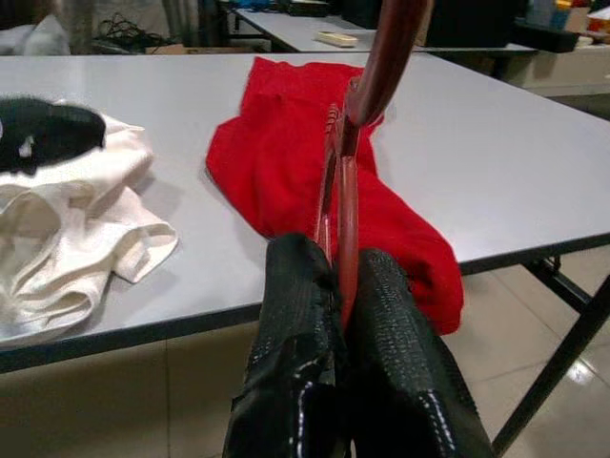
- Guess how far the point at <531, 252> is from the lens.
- ~0.306 meters
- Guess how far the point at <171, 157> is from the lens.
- ~0.389 meters
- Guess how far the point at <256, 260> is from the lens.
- ~0.269 meters
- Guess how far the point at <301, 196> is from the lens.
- ~0.288 meters
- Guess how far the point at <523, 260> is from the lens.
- ~0.308 meters
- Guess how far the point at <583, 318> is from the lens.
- ~0.602 meters
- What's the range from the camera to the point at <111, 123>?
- ~0.324 meters
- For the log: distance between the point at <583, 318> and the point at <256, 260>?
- ~0.585 meters
